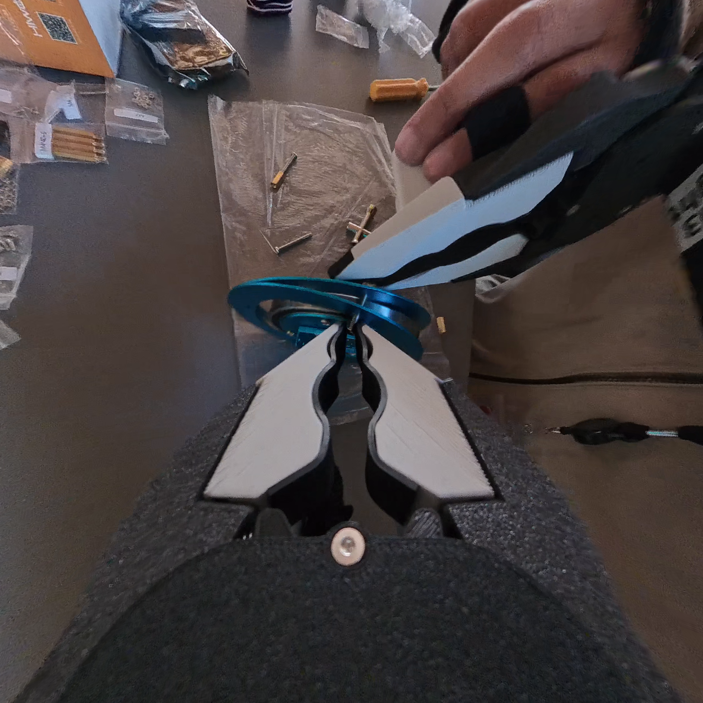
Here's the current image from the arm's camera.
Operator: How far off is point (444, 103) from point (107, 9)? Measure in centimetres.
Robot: Looks like 32.7cm.
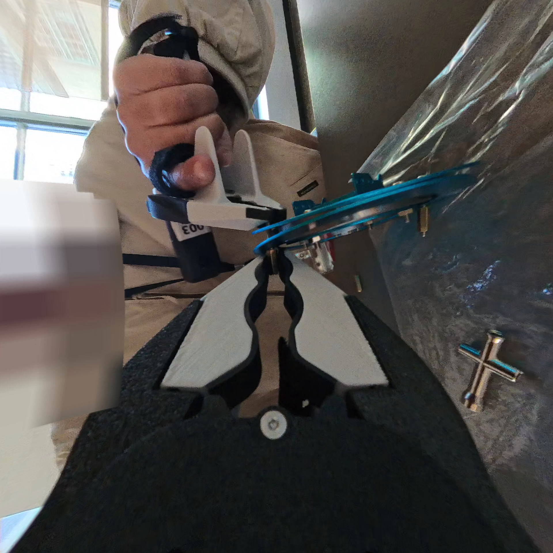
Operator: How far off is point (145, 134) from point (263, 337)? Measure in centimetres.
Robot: Looks like 24.9cm.
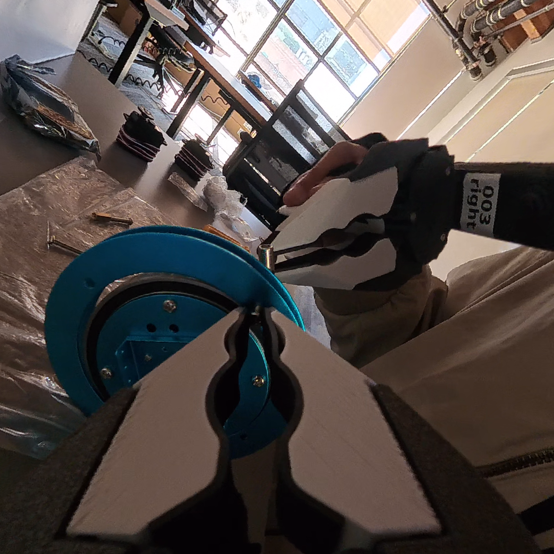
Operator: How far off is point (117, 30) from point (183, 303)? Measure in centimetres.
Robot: Looks like 548.7cm.
